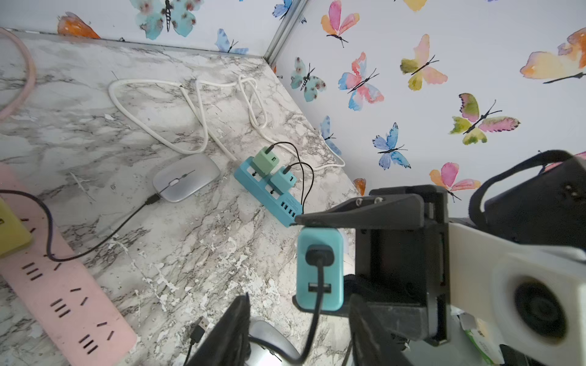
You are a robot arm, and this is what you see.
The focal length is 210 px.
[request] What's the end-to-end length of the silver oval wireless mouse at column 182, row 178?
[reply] 10 centimeters.
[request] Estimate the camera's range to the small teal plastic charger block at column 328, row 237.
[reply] 11 centimeters.
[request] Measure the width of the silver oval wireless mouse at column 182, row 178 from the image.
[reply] 6 centimeters.
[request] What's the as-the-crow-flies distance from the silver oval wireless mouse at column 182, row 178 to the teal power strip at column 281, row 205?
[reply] 19 centimeters.
